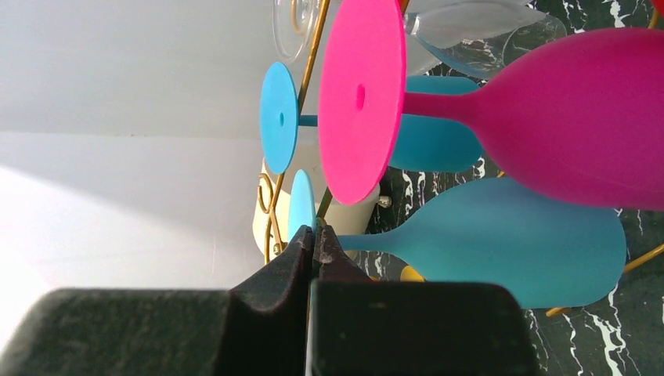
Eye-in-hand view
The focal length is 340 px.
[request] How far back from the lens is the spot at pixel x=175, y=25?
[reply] Approximately 460 mm
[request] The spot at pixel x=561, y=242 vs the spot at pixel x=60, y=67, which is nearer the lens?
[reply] The spot at pixel x=561, y=242
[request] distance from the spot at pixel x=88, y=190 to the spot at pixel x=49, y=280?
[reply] Approximately 213 mm
